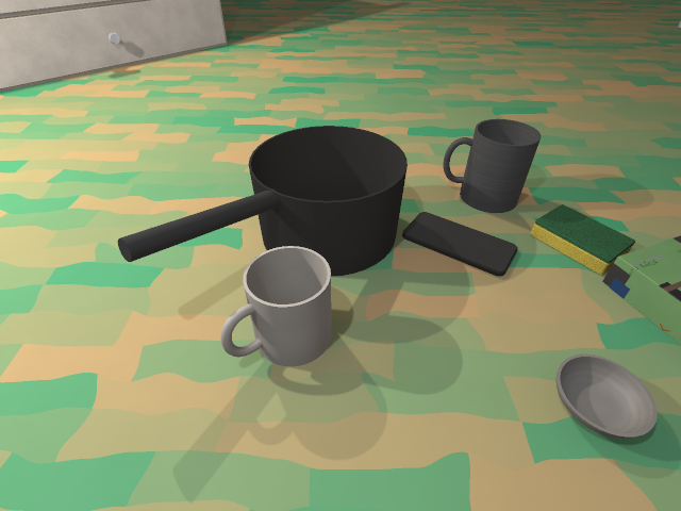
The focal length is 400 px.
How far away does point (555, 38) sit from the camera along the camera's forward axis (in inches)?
56.39

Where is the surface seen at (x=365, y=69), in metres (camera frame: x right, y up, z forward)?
(0.072, 0.535, 1.150)

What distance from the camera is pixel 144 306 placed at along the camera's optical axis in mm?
472

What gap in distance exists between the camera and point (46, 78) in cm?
103.6

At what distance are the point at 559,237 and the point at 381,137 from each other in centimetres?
27.8

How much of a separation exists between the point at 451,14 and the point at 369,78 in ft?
3.11

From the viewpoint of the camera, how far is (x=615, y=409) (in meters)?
0.38

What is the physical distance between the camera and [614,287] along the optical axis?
493 mm

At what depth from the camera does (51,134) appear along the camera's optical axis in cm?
81.6

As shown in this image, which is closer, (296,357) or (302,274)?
(296,357)

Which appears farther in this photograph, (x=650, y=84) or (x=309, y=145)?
(x=650, y=84)

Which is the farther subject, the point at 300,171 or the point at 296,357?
the point at 300,171

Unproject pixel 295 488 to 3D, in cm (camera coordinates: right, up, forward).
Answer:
(-3.7, -19.0, 32.6)

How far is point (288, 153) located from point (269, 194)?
0.530ft

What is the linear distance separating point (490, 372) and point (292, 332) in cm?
20.7

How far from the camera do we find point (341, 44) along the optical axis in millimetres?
1357

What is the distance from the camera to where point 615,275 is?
1.598ft

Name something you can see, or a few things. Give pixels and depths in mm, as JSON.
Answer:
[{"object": "mug", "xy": [495, 164], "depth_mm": 570}, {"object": "sponge", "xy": [581, 238], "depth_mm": 529}, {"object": "bowl", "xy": [605, 396], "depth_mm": 385}]
